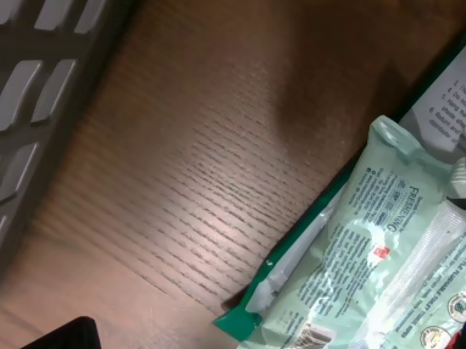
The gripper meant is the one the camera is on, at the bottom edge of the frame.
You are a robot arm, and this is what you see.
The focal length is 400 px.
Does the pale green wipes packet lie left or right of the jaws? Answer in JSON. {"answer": "right"}
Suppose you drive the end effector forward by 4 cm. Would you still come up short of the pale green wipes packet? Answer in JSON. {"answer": true}
